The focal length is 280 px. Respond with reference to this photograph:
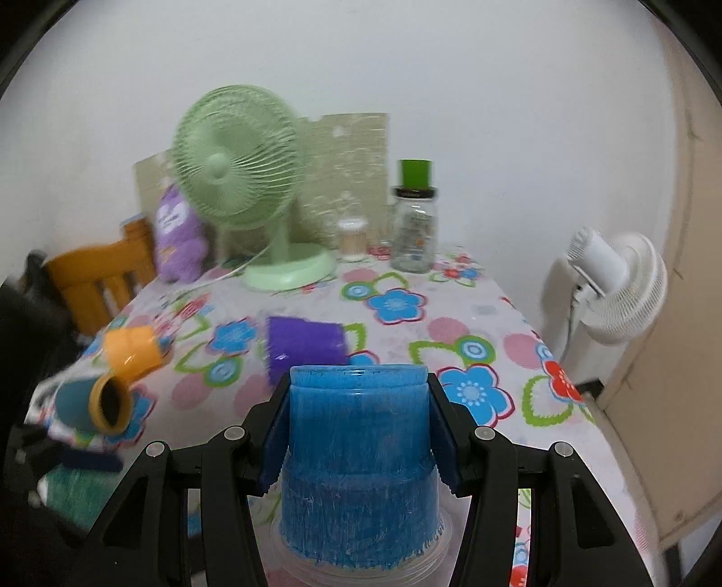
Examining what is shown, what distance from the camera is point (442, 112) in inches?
17.17

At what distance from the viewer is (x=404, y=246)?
17.54 inches

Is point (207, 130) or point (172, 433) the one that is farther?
point (207, 130)

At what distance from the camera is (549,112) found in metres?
0.405

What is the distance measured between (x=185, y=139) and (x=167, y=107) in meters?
0.299

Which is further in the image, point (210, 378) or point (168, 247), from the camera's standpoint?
point (168, 247)

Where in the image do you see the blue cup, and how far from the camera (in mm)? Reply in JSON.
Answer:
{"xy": [357, 470], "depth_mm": 79}

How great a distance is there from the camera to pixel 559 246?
23.09 inches

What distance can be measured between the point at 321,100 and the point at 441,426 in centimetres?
56.6

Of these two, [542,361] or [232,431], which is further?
[542,361]

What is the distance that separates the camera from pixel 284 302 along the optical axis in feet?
1.325

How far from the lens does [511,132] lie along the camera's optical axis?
0.448 metres

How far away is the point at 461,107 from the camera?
1.403 ft

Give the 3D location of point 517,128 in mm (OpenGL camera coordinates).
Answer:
(348, 396, -439)

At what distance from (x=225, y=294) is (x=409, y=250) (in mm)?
320

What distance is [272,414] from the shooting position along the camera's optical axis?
0.086 meters

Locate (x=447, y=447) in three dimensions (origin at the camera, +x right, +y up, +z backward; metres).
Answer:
(0.027, -0.042, -0.074)

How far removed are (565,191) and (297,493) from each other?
77.6 cm
